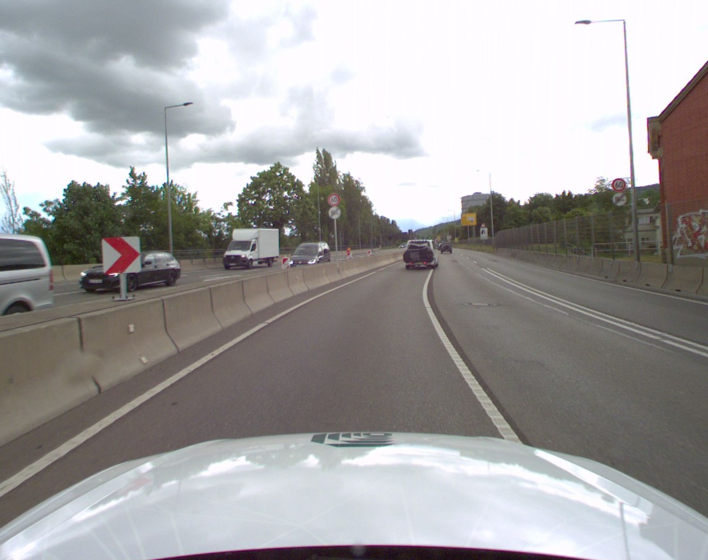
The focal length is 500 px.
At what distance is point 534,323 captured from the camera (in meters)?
9.92

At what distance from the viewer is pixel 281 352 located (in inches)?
284

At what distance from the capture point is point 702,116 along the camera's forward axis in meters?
17.2

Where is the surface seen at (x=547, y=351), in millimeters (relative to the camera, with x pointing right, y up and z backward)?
(2812, -1005, -7366)

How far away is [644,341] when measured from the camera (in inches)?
322

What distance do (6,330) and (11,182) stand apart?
28868 millimetres

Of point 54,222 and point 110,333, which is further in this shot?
point 54,222

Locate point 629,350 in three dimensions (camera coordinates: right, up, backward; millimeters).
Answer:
(4052, -1003, -7477)

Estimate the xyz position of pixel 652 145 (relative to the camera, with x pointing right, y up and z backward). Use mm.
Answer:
(12651, 5661, -20932)

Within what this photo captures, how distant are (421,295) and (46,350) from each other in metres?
11.8

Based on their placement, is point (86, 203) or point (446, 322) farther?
point (86, 203)

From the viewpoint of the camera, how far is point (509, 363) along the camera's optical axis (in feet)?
21.8

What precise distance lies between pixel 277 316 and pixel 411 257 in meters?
19.6

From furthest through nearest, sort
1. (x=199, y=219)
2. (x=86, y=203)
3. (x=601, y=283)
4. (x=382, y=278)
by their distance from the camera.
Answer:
(x=199, y=219)
(x=86, y=203)
(x=382, y=278)
(x=601, y=283)

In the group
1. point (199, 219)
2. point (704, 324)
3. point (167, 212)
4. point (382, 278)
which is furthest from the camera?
point (199, 219)

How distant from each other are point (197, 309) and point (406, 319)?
4.25 metres

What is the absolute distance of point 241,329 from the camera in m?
9.22

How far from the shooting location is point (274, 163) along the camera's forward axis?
2555 inches

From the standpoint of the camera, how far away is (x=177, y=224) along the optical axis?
3820 cm

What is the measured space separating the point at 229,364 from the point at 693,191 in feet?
61.0

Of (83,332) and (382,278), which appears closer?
(83,332)

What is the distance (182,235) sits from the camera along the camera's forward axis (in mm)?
40187

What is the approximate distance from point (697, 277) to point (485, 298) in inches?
273
